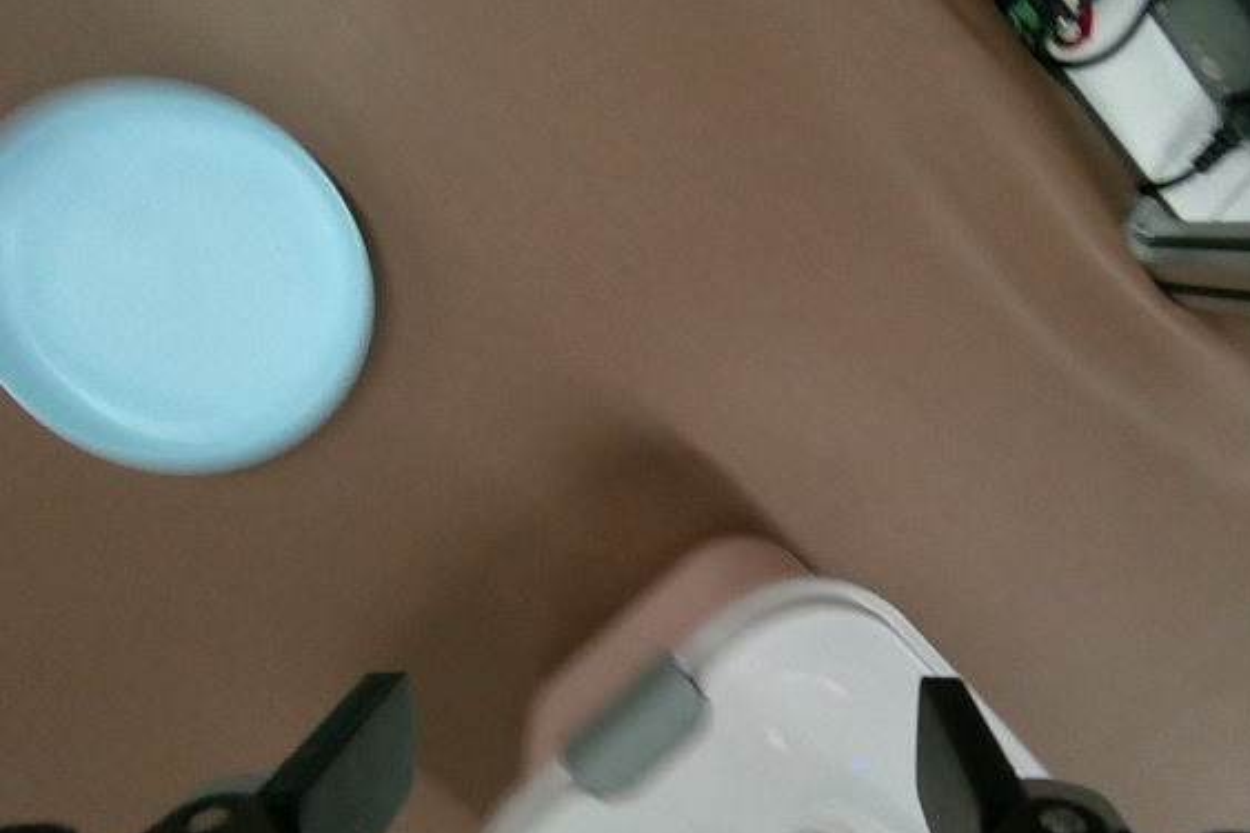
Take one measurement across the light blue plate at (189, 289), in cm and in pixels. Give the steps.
True size ≈ 19.1 cm
Edge pixels: (186, 85), (186, 472)
Size in pixels = 472 − 85 = 387 px
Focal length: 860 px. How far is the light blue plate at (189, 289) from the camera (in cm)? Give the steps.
Depth = focal length × true size / size in pixels = 860 × 19.1 / 387 = 42.4 cm
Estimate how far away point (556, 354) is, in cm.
48.3
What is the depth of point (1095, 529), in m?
0.58
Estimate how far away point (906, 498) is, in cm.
54.7
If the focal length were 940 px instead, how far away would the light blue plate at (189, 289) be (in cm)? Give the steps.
Depth = focal length × true size / size in pixels = 940 × 19.1 / 387 = 46.4 cm
